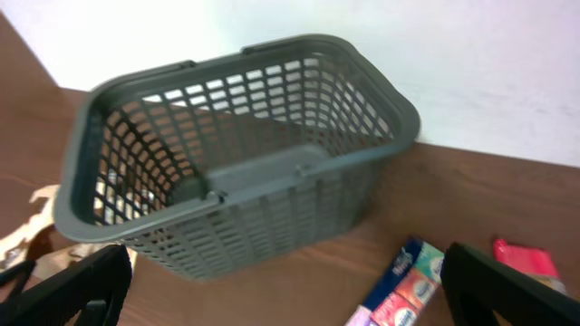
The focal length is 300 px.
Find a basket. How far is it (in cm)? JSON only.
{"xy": [230, 148], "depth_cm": 62.5}
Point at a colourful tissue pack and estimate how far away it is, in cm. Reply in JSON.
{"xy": [391, 307], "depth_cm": 42.2}
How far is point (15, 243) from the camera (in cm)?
59.4
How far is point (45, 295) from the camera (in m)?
0.063
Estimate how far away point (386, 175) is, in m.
0.652
